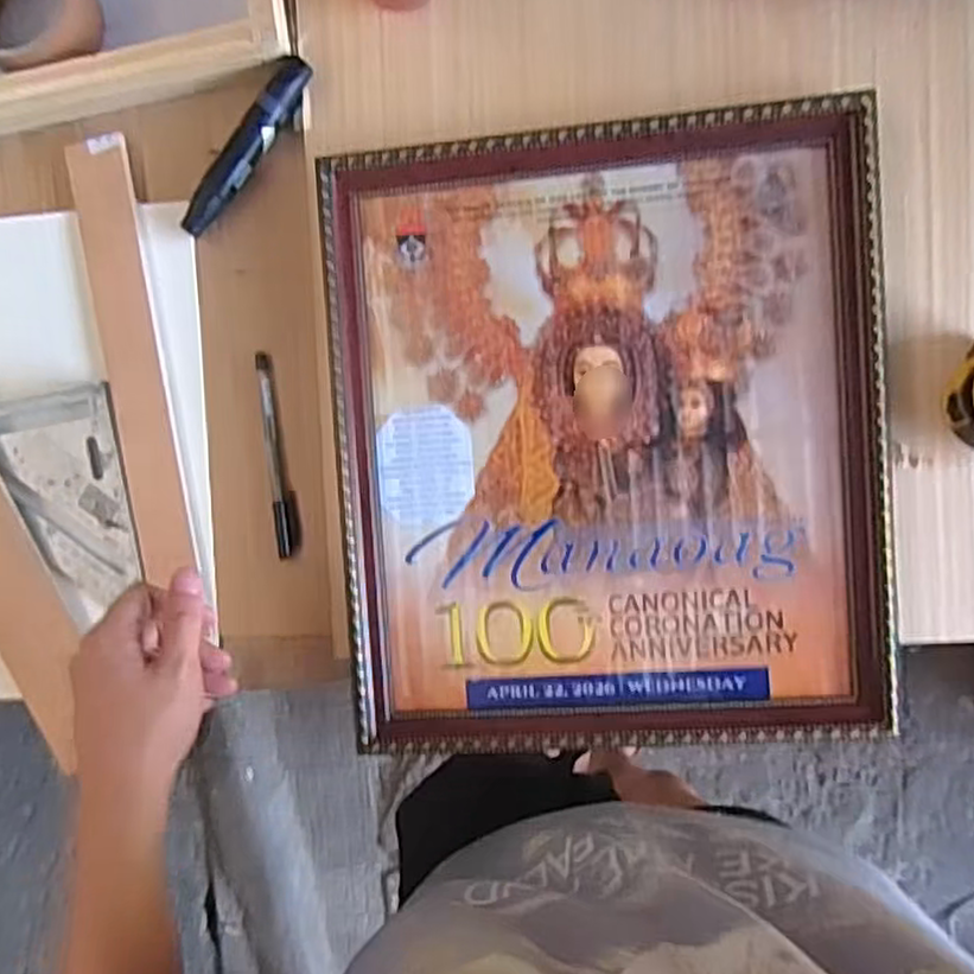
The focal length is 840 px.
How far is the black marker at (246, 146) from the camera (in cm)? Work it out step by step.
Opposite edges: (305, 60), (190, 236)
Actual span across the view ≈ 14.1 cm
Span in the image = √((305 - 190)² + (236 - 60)²) = 210 px
Distance from the camera = focal length × actual span / span in the image = 840 × 14.1 / 210 = 56.4 cm
